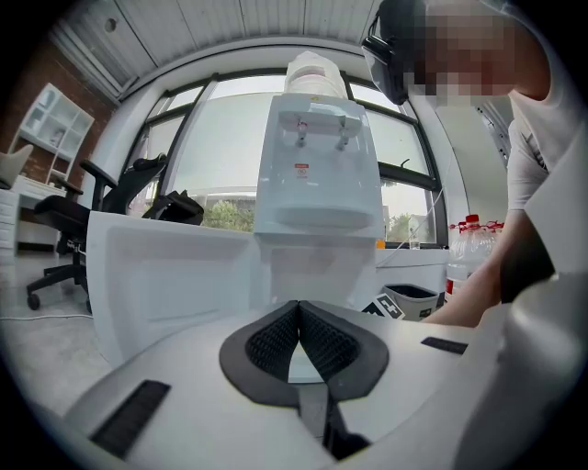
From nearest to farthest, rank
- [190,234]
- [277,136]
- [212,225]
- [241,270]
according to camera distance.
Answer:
1. [190,234]
2. [241,270]
3. [277,136]
4. [212,225]

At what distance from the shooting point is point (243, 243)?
274mm

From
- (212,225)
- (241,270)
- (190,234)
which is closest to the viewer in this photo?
(190,234)

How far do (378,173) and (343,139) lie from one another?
0.12 m

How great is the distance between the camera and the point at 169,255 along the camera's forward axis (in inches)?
7.33

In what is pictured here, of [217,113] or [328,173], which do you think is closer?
[328,173]

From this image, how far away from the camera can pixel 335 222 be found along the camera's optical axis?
27.4 cm

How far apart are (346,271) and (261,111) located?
1.54m

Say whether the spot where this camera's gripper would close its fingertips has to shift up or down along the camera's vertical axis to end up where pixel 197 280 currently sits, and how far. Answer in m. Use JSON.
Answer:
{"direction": "down", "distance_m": 0.036}

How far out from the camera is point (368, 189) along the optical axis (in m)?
0.30

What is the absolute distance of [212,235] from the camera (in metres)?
0.22

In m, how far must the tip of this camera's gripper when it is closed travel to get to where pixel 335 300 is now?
0.27

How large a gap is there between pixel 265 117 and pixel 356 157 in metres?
1.22

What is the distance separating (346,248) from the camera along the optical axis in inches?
12.73

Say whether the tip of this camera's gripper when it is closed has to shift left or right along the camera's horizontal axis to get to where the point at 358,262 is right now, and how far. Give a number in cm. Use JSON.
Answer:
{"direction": "right", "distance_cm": 15.4}

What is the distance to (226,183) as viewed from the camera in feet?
3.25

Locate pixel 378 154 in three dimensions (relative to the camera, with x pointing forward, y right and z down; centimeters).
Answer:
(100.3, 74.2, -68.9)

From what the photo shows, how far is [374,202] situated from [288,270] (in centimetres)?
25.7

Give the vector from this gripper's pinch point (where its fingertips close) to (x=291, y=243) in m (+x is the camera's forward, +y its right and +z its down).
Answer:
(0.209, -0.013, -0.030)

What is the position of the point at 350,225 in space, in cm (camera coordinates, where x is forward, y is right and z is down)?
(27.8, 11.8, -1.7)

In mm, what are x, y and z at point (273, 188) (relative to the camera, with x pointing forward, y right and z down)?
(300, -46, -101)

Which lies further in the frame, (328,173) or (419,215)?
(419,215)

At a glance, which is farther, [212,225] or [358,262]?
[212,225]

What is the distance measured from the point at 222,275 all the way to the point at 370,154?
1.514 ft

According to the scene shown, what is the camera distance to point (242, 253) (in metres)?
0.28

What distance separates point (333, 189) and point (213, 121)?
5.073 feet

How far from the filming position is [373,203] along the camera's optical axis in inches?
11.55
